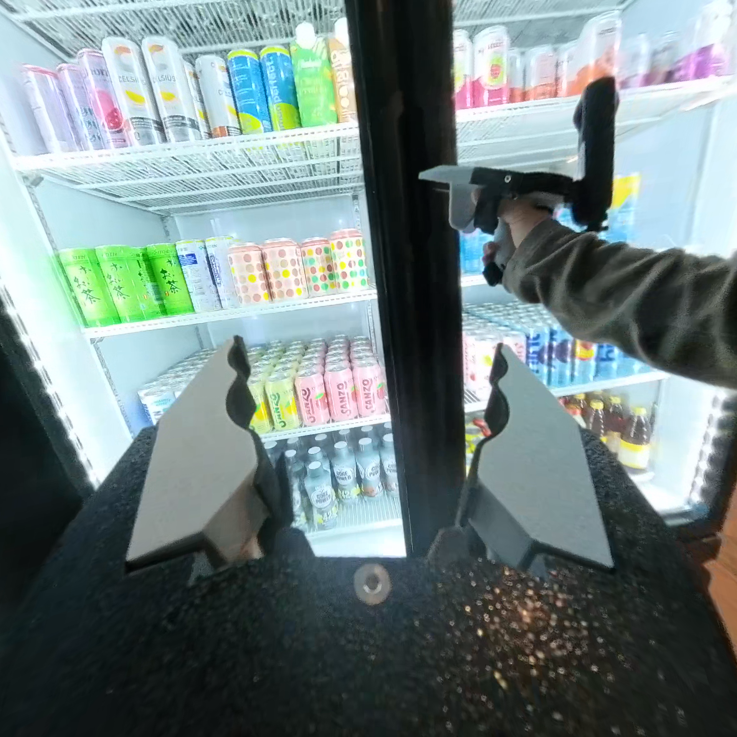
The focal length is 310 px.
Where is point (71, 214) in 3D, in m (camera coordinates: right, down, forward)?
(-0.584, -0.303, 0.609)

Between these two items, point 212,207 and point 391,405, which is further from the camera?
point 212,207

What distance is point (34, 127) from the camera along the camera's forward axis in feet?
1.821

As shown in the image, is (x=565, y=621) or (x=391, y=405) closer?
(x=565, y=621)

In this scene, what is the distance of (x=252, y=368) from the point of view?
80.1cm

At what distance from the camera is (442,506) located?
0.632 metres

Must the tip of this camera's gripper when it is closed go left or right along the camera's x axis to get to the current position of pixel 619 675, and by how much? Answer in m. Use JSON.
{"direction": "right", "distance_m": 0.033}

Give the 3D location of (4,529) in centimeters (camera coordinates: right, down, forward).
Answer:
(-52.9, 23.4, 44.9)

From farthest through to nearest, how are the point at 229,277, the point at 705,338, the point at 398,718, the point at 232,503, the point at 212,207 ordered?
the point at 212,207 → the point at 229,277 → the point at 705,338 → the point at 232,503 → the point at 398,718

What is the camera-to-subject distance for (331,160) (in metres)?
0.657

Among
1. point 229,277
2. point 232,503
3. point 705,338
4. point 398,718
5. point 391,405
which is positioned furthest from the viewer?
point 229,277

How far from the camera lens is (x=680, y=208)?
66.4 cm

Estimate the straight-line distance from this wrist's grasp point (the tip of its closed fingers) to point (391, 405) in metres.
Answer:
0.396

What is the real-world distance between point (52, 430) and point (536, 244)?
2.473 feet

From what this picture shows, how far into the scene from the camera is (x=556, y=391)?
0.719m

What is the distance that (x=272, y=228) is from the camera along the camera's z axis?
1023 mm

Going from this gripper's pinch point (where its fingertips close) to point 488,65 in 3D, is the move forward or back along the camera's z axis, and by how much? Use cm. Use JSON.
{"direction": "forward", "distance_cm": 38.2}

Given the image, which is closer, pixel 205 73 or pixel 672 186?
pixel 205 73

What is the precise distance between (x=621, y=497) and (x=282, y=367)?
752mm

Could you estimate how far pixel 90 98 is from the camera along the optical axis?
0.535 meters

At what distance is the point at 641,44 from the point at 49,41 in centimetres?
114.6

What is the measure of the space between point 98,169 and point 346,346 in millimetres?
620

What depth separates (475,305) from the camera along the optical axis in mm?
1030

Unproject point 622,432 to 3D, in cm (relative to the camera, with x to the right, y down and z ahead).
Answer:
(68.2, 17.1, 83.1)

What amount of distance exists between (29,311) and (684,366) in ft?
2.754

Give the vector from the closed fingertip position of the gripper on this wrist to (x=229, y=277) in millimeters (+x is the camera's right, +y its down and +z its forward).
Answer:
(-289, -173, 489)

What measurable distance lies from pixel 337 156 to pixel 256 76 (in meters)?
0.183
